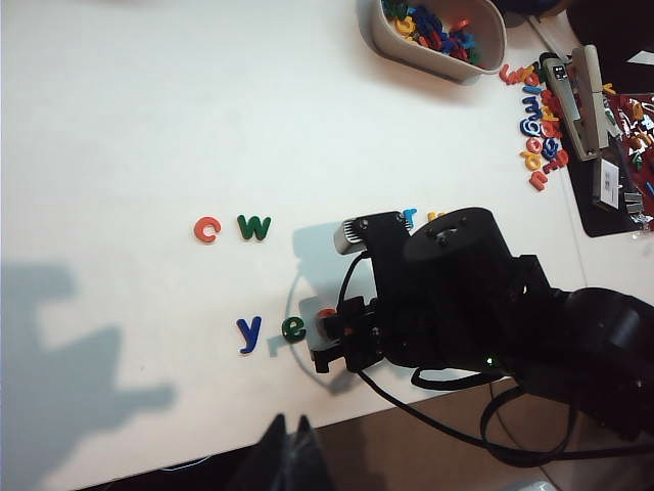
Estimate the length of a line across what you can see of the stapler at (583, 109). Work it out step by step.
Real size: about 14.5 cm
Opposite edges: (570, 61), (596, 157)
Size in pixels = sqrt((596 - 570)^2 + (157 - 61)^2) = 99 px
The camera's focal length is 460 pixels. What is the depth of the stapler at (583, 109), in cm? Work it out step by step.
Distance = focal length * real size / size in pixels = 460 * 14.5 / 99 = 67.4 cm
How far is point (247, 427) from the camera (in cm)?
42.2
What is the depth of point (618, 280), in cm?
67.6
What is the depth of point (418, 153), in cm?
56.9
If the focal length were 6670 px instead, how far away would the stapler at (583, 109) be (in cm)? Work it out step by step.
Distance = focal length * real size / size in pixels = 6670 * 14.5 / 99 = 976.9 cm
